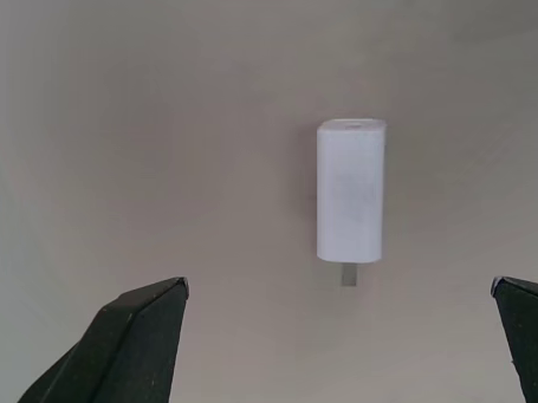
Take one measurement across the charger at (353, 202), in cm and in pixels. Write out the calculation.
Real span ≈ 2.3 cm
Edge pixels: (317, 202), (382, 202)
Span in the image = 382 - 317 = 65 px
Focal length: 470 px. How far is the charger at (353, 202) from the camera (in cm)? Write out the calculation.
Distance = focal length · real span / span in the image = 470 · 2.3 / 65 = 16.6 cm
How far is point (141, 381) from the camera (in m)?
0.073
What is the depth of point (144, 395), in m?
0.074
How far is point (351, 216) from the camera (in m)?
0.168
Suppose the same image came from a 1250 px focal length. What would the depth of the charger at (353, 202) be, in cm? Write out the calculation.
Distance = focal length · real span / span in the image = 1250 · 2.3 / 65 = 44.2 cm
